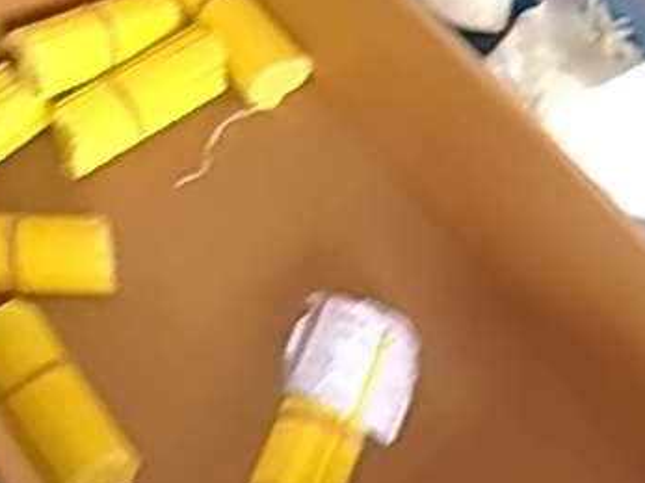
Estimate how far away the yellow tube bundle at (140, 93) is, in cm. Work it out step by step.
Edge pixels: (59, 149), (224, 49)
Physical span ≈ 12.6 cm
Apparent span = √((224 − 59)² + (149 − 49)²) = 193 px
Focal length ≈ 1160 px
Depth = focal length × physical span / apparent span = 1160 × 12.6 / 193 = 75.7 cm
